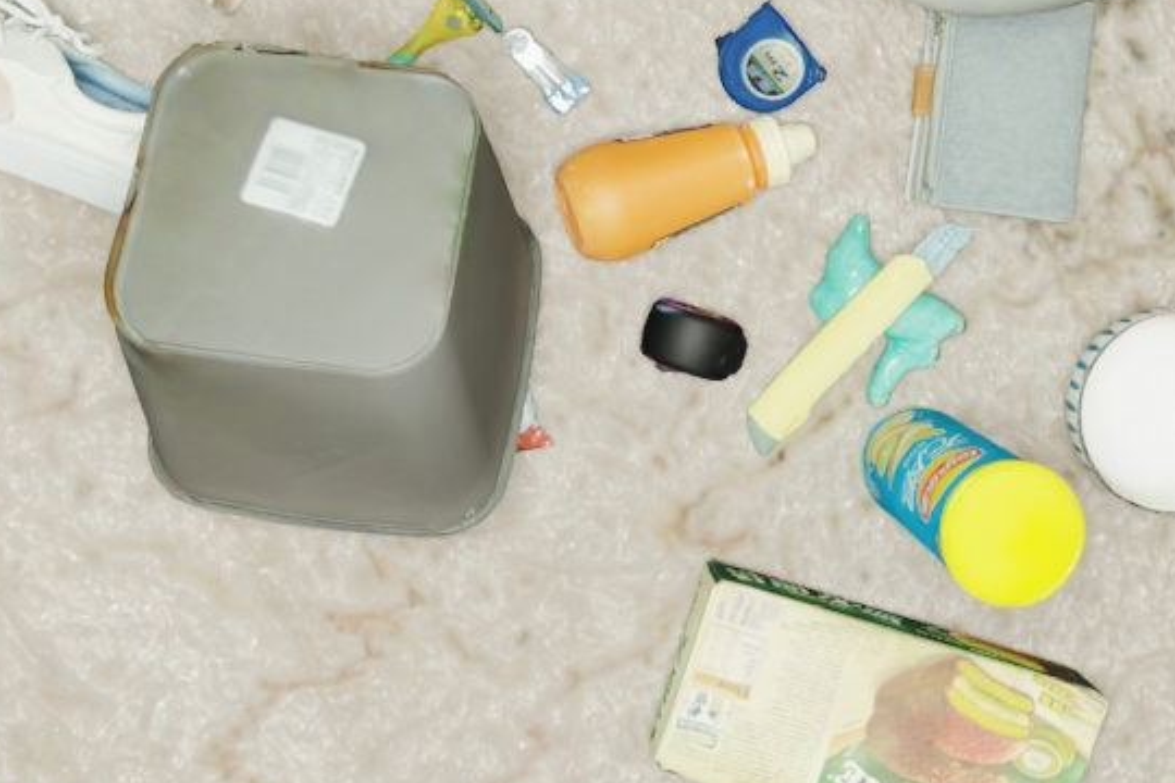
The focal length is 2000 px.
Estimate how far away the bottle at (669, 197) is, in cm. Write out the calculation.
Opposite edges: (562, 219), (815, 135)
Physical span ≈ 15.0 cm
Apparent span = √((815 - 562)² + (219 - 135)²) = 267 px
Distance from the camera = focal length · physical span / apparent span = 2000 · 15.0 / 267 = 112.4 cm
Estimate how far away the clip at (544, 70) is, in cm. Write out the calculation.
Opposite edges: (503, 30), (578, 105)
Physical span ≈ 6.0 cm
Apparent span = √((578 - 503)² + (105 - 30)²) = 106 px
Distance from the camera = focal length · physical span / apparent span = 2000 · 6.0 / 106 = 113.2 cm
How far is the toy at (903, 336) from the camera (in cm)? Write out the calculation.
Opposite edges: (827, 251), (935, 361)
Physical span ≈ 8.9 cm
Apparent span = √((935 - 827)² + (361 - 251)²) = 154 px
Distance from the camera = focal length · physical span / apparent span = 2000 · 8.9 / 154 = 115.6 cm
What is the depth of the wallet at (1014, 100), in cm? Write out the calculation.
Opposite edges: (1003, 15), (1003, 215)
Physical span ≈ 11.6 cm
Apparent span = 215 - 15 = 200 px
Distance from the camera = focal length · physical span / apparent span = 2000 · 11.6 / 200 = 116.0 cm
